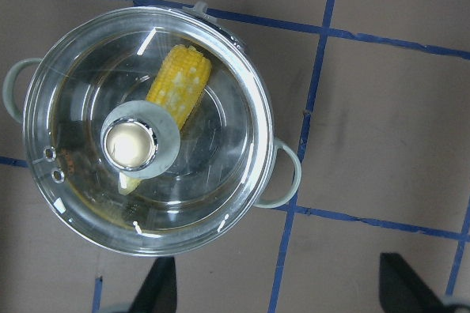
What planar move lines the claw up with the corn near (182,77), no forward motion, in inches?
3.2 in left and 3.6 in up
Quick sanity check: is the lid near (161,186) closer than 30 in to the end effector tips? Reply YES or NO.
YES
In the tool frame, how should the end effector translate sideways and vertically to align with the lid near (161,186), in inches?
4.6 in left and 1.5 in down
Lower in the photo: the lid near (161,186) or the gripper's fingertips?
the gripper's fingertips
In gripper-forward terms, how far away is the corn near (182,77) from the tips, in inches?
around 9.3 in
